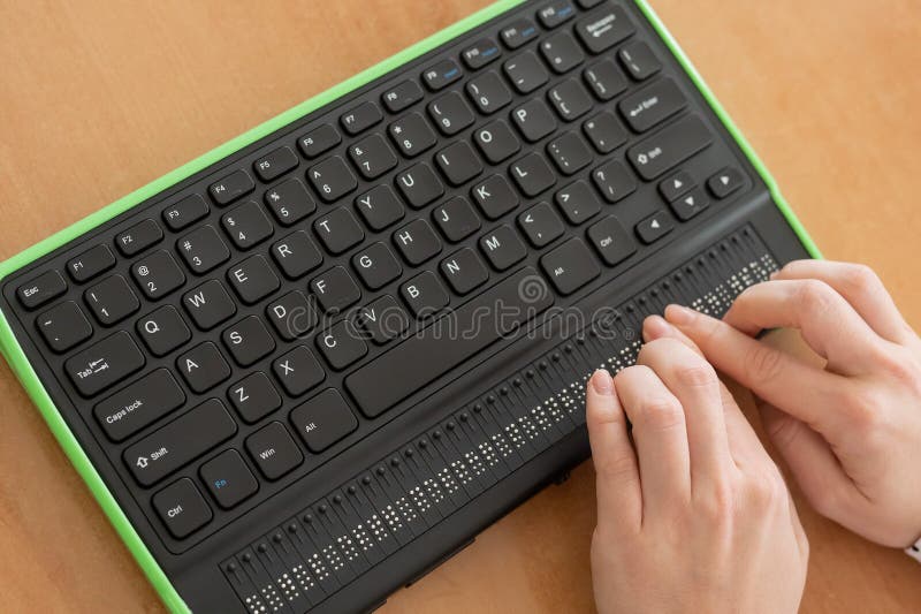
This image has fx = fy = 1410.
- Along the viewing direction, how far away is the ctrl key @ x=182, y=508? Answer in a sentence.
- It's about 53.0 cm away.
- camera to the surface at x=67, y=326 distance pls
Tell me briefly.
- Depth: 53.4 cm.
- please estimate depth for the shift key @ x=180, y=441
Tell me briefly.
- About 53.4 cm.
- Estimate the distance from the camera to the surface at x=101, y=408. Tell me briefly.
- Maybe 53.1 cm.
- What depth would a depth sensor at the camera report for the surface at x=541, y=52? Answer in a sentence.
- The camera is 60.1 cm from the surface at x=541, y=52.
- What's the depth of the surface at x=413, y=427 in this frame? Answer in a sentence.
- That's 55.7 cm.
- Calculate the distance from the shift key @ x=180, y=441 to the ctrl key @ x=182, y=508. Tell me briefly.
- Straight line: 2.5 cm.
